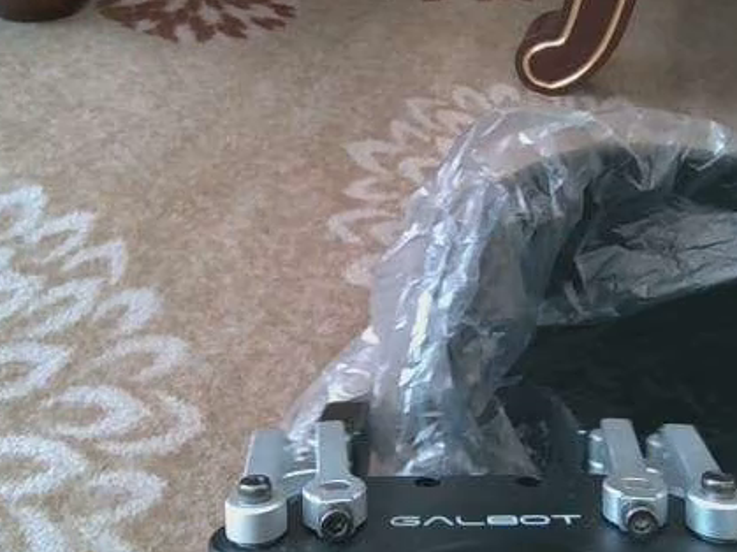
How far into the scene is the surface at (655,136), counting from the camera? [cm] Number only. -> 23.5
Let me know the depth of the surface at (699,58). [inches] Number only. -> 32.1
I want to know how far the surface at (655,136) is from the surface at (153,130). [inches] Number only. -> 18.6
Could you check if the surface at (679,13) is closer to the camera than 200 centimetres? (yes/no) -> Yes
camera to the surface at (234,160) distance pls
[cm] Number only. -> 59.4
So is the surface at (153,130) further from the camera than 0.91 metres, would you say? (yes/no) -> No
